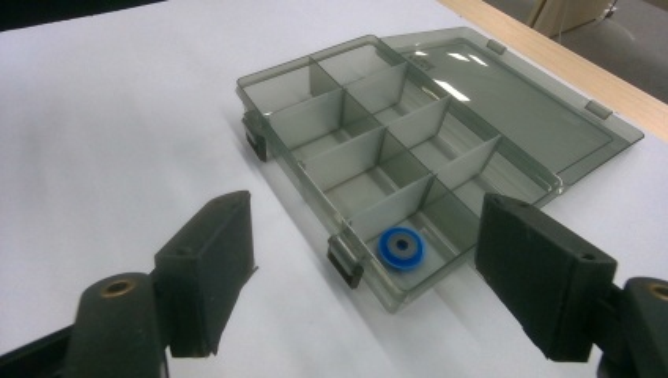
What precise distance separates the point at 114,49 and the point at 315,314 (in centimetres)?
33.3

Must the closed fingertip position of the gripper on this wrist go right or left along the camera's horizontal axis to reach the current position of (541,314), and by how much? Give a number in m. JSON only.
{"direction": "right", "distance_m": 0.033}

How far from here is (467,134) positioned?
0.28 metres

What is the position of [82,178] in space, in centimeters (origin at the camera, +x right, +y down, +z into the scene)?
(-18.1, -0.8, 24.6)

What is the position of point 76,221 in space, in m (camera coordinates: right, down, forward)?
(-0.170, 0.021, 0.225)

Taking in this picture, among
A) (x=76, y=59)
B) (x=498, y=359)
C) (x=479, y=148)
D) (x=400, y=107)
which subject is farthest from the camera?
(x=76, y=59)

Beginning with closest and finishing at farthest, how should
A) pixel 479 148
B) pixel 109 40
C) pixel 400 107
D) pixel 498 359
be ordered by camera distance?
pixel 498 359, pixel 479 148, pixel 400 107, pixel 109 40

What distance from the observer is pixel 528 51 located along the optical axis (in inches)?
15.45

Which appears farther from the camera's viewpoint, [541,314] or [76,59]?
[76,59]

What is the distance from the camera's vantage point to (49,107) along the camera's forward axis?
28.8cm

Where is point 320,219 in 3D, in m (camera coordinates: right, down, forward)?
(-0.008, 0.019, 0.221)

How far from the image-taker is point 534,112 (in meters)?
0.30

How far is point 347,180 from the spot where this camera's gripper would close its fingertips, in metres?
0.14

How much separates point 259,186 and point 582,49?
1765mm

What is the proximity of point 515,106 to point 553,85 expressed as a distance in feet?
0.15

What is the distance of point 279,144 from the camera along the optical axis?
8.63 inches

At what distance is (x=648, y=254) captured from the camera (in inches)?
8.91

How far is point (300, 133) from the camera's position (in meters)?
0.26

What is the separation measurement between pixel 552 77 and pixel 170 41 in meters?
0.38

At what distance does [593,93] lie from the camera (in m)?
0.35

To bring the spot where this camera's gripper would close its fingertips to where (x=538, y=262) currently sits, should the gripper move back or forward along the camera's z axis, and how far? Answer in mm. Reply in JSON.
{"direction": "back", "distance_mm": 43}

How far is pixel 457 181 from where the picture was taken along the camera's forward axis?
9.51 inches

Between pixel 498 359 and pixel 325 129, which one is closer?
pixel 498 359

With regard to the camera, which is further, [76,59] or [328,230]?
[76,59]

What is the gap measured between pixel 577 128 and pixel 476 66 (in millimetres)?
107

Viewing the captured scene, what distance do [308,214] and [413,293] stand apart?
0.310 ft

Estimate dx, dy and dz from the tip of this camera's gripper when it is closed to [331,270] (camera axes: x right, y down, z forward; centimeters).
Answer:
(-0.9, 4.1, 9.8)
